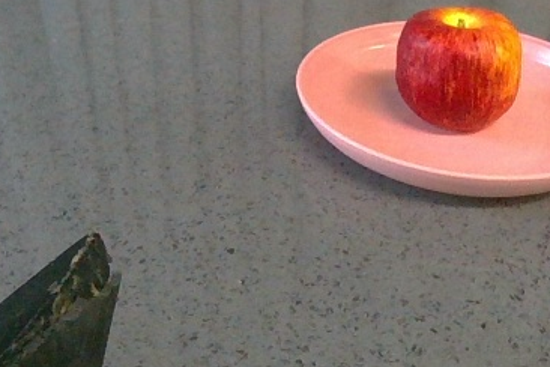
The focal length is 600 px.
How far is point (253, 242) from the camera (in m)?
0.275
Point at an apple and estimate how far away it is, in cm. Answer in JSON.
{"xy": [457, 53], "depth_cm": 31.5}
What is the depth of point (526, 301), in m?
0.245
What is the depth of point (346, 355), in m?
0.221
